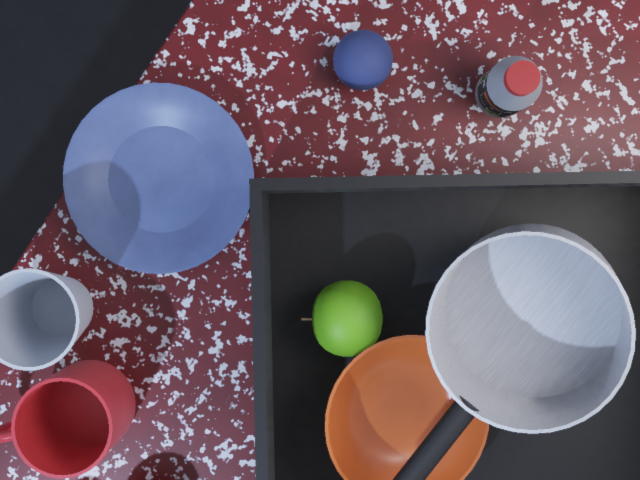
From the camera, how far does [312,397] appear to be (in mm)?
959

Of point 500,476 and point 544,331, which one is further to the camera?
point 500,476

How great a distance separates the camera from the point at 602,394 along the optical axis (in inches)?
31.93

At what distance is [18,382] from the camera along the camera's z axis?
96.2cm

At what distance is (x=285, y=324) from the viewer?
3.142ft

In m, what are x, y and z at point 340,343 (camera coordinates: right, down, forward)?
(0.019, 0.095, 0.893)

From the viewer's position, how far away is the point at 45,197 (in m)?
1.80

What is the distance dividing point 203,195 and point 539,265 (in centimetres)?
32.9

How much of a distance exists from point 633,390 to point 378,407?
25.4 cm

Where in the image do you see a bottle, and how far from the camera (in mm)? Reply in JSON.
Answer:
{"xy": [509, 87], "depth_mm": 844}

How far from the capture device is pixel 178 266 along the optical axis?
939 mm

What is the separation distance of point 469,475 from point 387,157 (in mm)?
325

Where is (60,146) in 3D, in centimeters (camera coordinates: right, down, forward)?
(-48.1, -17.3, 179.8)

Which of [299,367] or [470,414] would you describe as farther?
[299,367]

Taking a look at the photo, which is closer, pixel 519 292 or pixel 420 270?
pixel 519 292

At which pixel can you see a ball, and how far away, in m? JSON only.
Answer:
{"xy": [362, 60], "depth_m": 0.898}

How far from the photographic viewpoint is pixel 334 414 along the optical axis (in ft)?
3.00

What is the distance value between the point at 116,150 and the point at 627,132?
0.50m

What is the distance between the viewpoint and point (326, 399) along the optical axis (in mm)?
959
